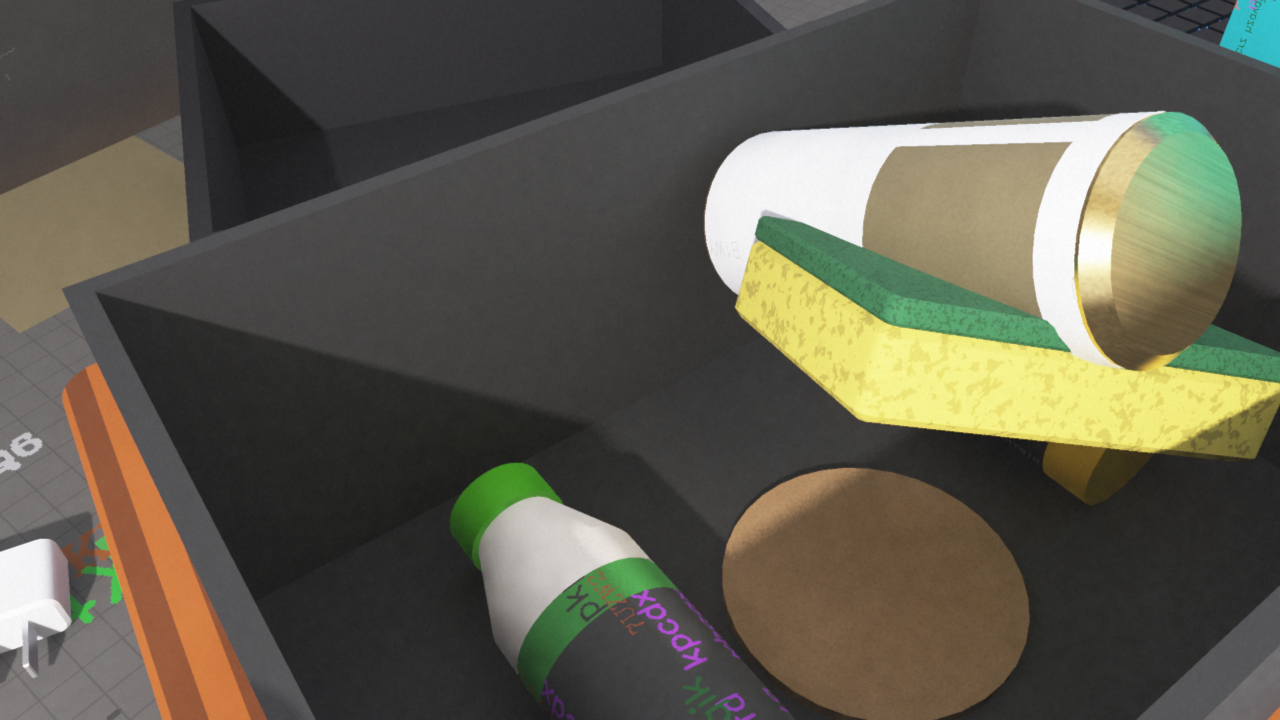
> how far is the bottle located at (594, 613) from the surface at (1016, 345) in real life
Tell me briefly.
Around 113 millimeters, point to point.
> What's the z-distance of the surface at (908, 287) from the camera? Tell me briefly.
Roughly 204 millimeters from the viewpoint.
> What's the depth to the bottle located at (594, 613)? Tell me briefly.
About 237 millimeters from the camera.
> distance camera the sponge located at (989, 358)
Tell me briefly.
Looks like 203 millimeters.
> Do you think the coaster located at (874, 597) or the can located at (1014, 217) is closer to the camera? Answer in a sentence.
That's the can.
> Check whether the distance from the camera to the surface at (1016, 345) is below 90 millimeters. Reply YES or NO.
NO
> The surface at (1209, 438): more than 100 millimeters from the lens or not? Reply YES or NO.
YES
